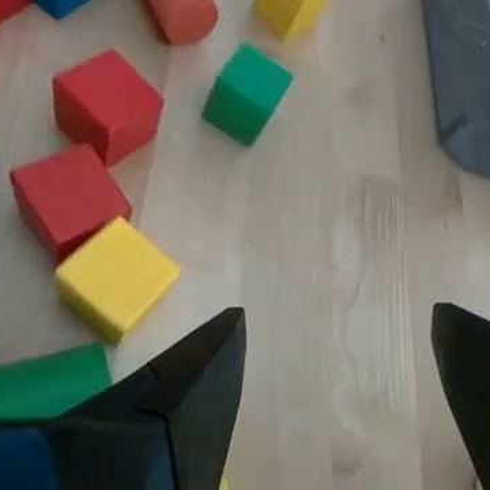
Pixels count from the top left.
<question>Which side of the green cube at (249, 90), left or right from the camera's view, is nearer to the yellow cube at (119, 276) for a hand to reach in?</question>
<answer>left</answer>
<question>Which way would a fan aimed from the green cube at (249, 90) at the yellow cube at (119, 276) push the air, left or right as seen by the camera?</question>
<answer>left</answer>
